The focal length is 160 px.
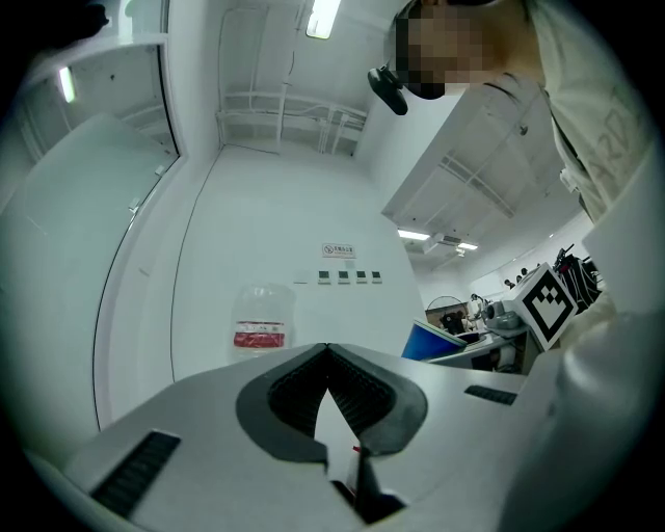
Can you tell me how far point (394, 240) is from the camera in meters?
1.50

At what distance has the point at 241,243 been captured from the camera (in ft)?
3.29

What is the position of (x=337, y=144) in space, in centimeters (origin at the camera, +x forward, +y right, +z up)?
(212.6, 6.5, 192.6)

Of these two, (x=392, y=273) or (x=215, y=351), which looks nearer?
(x=215, y=351)

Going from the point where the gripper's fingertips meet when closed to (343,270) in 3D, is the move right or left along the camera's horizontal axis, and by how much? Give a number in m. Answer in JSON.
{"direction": "right", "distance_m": 0.068}

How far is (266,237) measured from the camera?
3.565 ft

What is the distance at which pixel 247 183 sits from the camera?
4.272 ft

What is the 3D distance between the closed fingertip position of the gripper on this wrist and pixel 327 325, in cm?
87.2

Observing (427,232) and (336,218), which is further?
(427,232)

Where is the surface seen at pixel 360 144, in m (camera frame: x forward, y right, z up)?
(2.009, 0.409, 1.836)

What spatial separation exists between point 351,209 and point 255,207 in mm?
917

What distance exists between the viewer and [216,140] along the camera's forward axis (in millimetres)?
1346

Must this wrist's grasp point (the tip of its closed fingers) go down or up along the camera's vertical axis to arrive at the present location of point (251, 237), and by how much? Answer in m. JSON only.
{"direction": "up", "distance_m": 0.258}

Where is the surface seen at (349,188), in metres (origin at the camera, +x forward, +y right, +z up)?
(1.720, 0.195, 0.907)

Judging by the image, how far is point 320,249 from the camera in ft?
3.86

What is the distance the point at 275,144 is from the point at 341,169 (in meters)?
1.01

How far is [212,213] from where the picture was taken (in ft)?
3.38

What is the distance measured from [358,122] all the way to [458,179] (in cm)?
282.1

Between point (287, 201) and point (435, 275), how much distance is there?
5654 mm

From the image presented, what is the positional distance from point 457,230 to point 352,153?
461.1cm

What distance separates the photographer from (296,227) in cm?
121.6

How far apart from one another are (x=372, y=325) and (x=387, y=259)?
0.61 m

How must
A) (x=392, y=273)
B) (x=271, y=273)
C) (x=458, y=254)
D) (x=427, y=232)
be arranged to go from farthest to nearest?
(x=458, y=254)
(x=427, y=232)
(x=392, y=273)
(x=271, y=273)

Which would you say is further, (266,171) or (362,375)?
(266,171)

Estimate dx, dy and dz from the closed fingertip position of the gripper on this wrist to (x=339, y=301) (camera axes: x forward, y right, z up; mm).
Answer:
(911, 33, -188)

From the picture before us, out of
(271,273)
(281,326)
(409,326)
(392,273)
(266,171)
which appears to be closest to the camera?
(281,326)

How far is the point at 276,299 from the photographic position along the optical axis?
0.66 m
